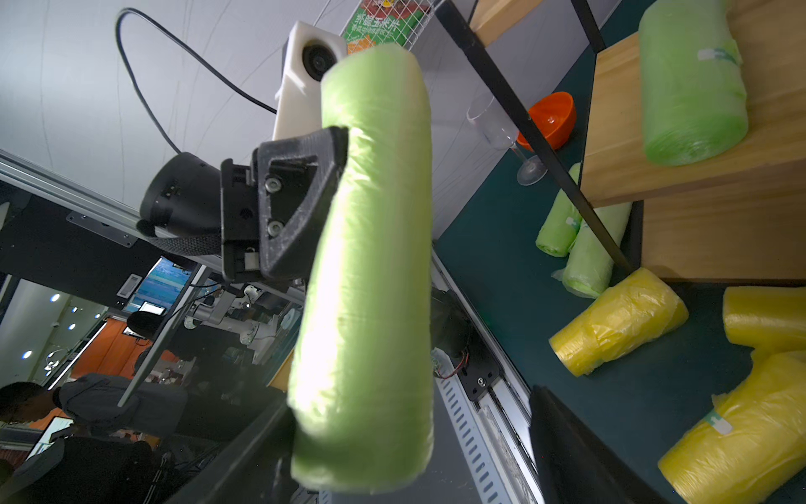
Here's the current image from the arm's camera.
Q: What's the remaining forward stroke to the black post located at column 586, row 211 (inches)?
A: 7.1
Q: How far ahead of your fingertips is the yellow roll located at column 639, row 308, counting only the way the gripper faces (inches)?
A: 6.9
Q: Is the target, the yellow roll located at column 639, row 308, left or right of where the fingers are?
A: right
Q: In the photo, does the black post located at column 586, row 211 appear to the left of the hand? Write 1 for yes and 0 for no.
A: 0
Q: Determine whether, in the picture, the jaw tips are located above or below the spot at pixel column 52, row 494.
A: above
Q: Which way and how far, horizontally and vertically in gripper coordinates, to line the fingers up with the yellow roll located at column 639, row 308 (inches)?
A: right by 9.3 and down by 3.8
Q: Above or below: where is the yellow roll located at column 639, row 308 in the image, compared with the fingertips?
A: above
